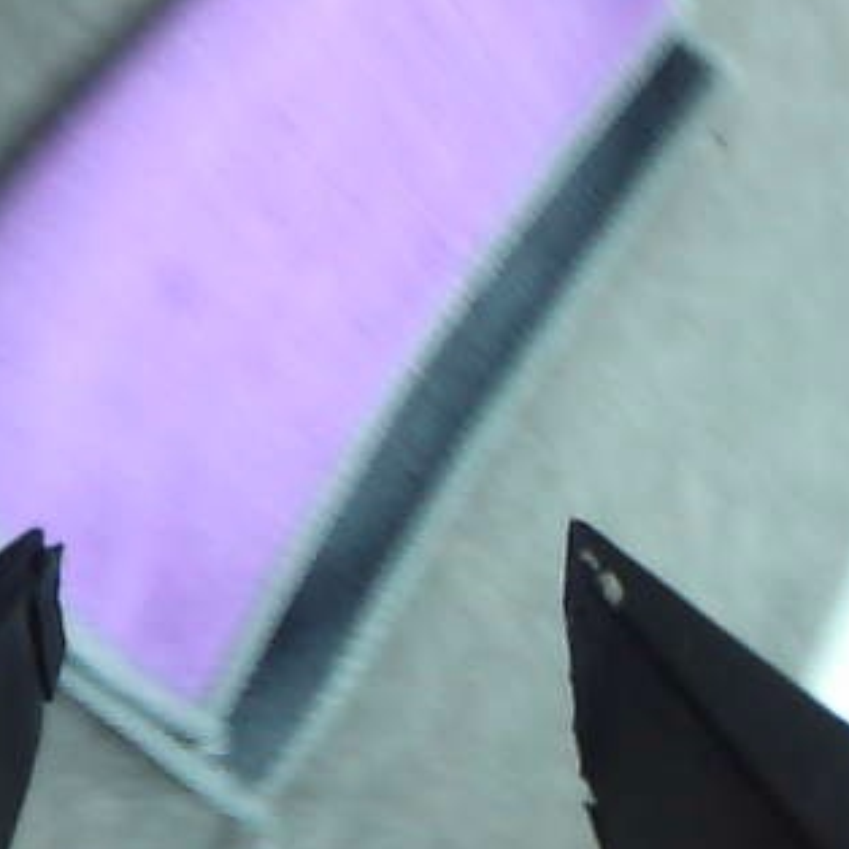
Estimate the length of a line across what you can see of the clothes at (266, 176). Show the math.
Real span: about 13.0 cm
Opposite edges: (116, 45), (505, 385)
Span in pixels = sqrt((505 - 116)^2 + (385 - 45)^2) = 517 px
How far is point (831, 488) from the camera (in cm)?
38.8
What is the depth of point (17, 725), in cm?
11.0
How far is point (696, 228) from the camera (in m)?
0.371
